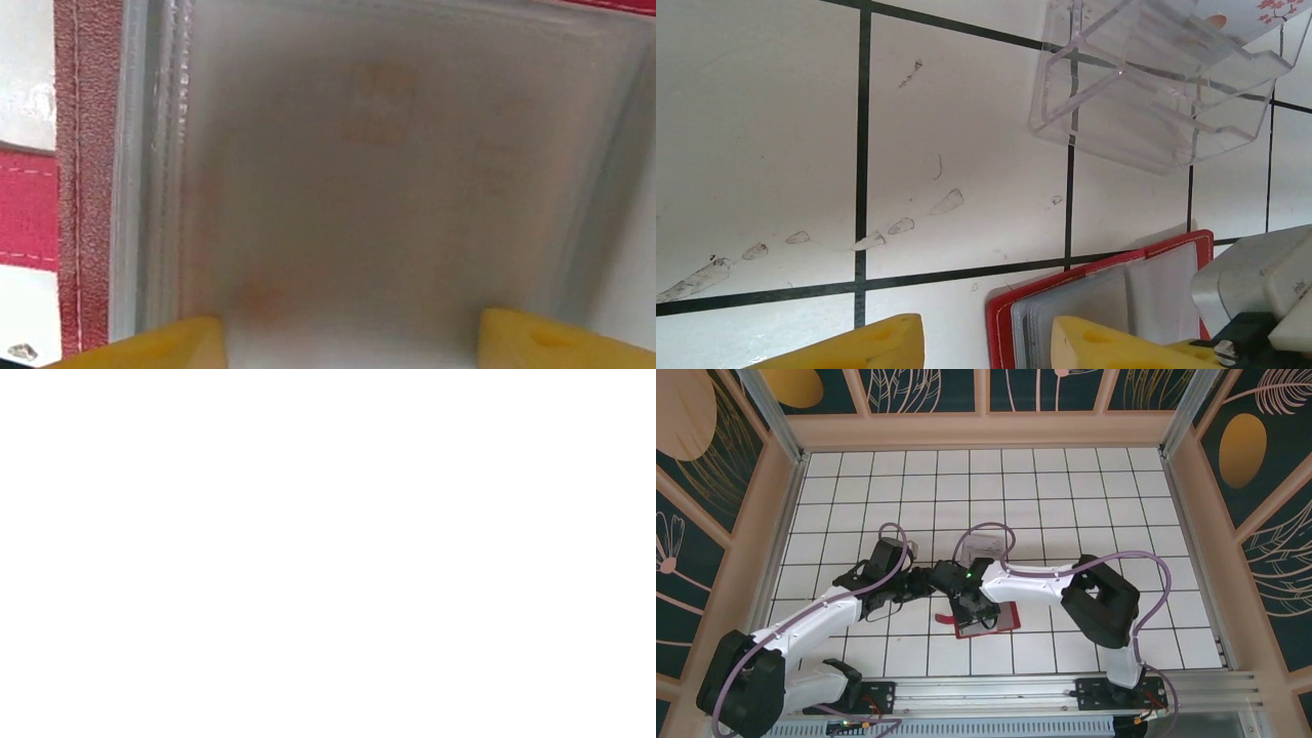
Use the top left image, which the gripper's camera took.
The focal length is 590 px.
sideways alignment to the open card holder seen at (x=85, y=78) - 4.0 centimetres to the left
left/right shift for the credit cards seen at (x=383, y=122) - 0.4 centimetres to the right
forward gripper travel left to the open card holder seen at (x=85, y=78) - 1.5 centimetres
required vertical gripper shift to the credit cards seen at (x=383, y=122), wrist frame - 3.7 centimetres up
